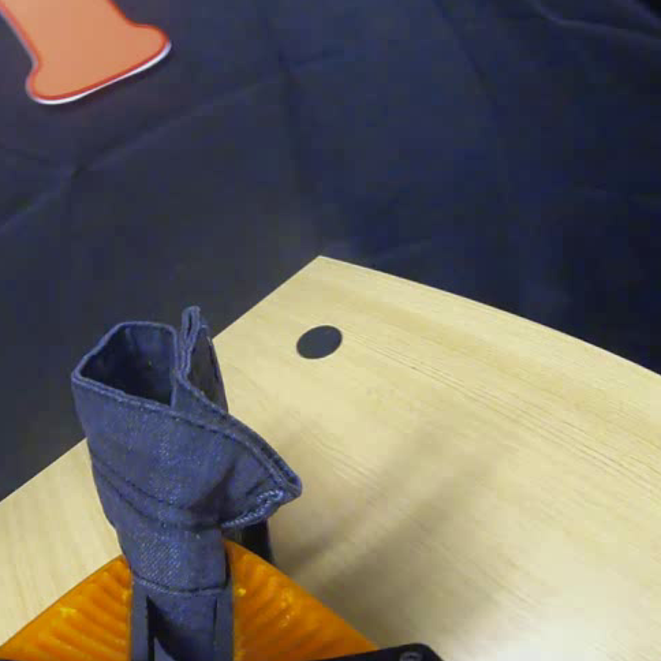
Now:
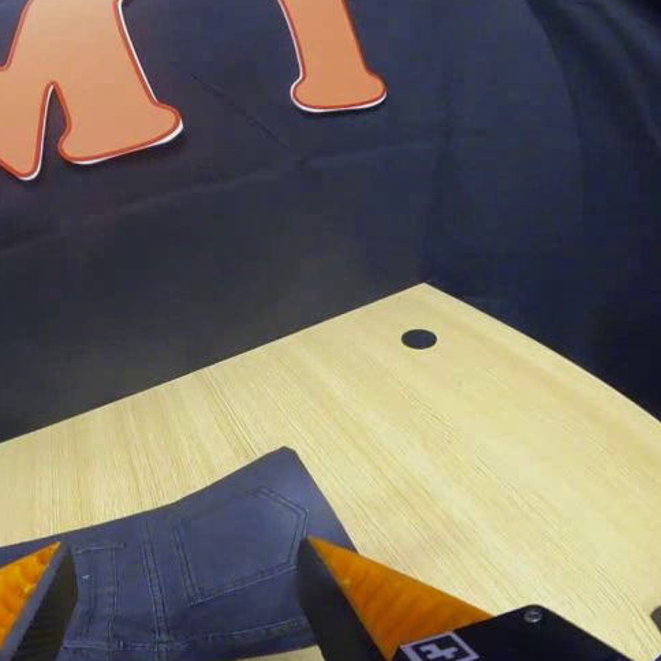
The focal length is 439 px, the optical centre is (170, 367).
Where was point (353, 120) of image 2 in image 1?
[131, 92]
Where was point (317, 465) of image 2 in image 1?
hidden
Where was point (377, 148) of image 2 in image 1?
[182, 114]
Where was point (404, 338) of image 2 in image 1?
[301, 345]
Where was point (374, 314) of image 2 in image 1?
[262, 319]
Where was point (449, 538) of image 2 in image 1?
hidden
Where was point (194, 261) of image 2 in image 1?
out of view
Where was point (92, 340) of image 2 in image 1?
out of view
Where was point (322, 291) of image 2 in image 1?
[181, 314]
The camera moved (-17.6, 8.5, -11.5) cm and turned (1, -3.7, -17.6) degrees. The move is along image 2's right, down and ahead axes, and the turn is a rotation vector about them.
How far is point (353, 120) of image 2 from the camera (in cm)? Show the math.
Same point in image 1: (131, 92)
Lens distortion: too large to triangulate
Estimated depth ≈ 49.1 cm
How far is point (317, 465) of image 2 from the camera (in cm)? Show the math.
Same point in image 1: hidden, so can't triangulate
Estimated depth ≈ 46.7 cm
